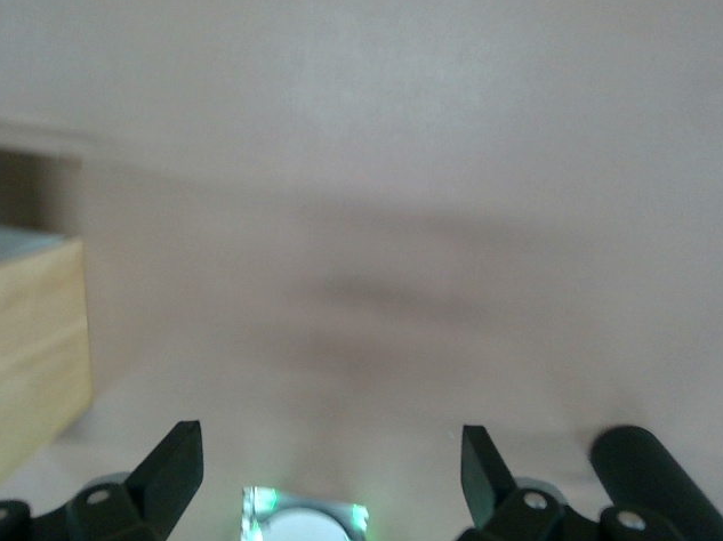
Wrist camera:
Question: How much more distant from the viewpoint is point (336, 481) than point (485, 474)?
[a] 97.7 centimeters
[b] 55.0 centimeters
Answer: [b]

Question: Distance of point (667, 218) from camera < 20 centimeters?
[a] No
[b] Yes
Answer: [a]

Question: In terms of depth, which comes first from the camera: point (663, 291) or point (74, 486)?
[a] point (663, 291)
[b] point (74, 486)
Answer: [a]

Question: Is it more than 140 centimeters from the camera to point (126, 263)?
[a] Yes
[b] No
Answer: [b]

